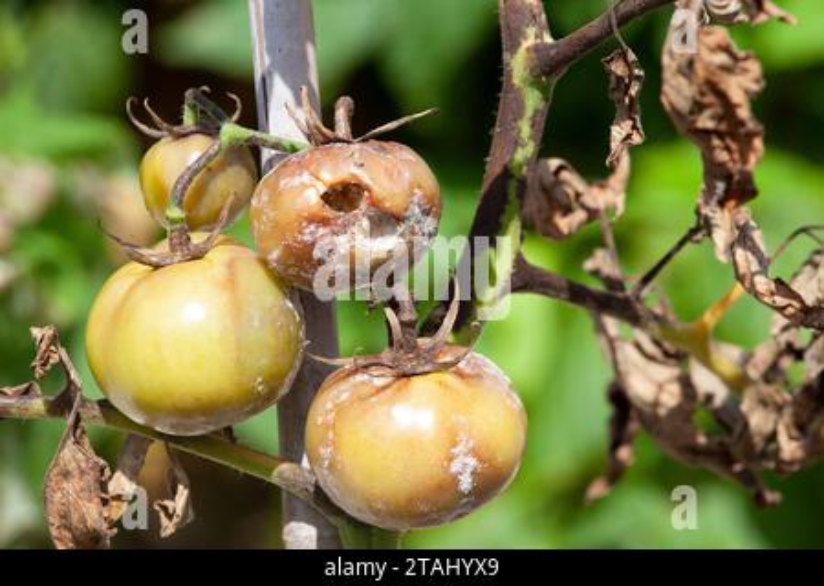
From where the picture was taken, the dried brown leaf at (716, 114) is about 72.0 cm away.
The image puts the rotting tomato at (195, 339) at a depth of 59.5 cm.
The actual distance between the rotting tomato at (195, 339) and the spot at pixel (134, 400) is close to 2.4 cm.
